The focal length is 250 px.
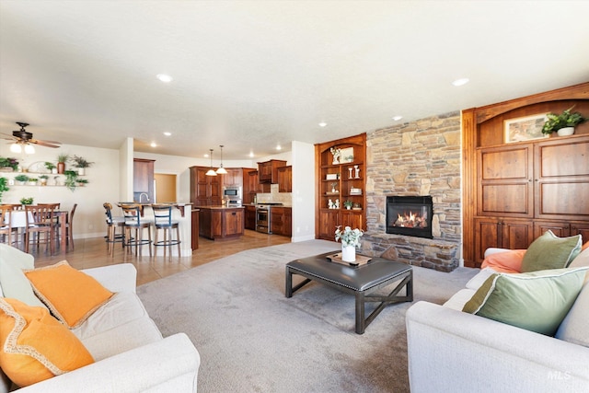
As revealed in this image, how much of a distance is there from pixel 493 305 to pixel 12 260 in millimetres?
2529

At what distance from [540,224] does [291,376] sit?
4249mm

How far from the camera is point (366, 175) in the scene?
5711 mm

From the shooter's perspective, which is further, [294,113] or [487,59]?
[294,113]

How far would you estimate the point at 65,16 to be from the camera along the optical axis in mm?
1983

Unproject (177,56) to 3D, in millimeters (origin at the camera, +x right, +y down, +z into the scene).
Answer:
(-1226, -1462, 2576)

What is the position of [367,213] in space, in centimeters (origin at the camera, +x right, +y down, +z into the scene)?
(168, 38, 567)

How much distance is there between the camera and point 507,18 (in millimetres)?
2055

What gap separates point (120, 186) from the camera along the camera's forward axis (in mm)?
7270

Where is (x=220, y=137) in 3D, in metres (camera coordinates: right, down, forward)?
(-1.84, -1.46, 6.11)

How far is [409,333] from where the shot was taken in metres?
1.27

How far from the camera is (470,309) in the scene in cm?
121

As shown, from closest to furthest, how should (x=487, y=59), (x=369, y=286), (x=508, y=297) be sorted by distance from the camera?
(x=508, y=297) < (x=369, y=286) < (x=487, y=59)

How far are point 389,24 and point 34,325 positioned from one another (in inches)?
113

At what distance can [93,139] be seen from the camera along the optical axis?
6.12 meters

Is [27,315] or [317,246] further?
[317,246]

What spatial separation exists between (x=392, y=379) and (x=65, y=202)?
8664 mm

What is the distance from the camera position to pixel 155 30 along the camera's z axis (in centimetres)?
217

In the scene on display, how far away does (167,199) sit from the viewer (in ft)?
36.2

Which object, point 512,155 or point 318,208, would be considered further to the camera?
point 318,208

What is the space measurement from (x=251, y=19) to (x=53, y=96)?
136 inches

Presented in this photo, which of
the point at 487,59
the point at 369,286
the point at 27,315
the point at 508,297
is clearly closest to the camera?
the point at 27,315

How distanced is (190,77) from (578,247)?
3989 millimetres
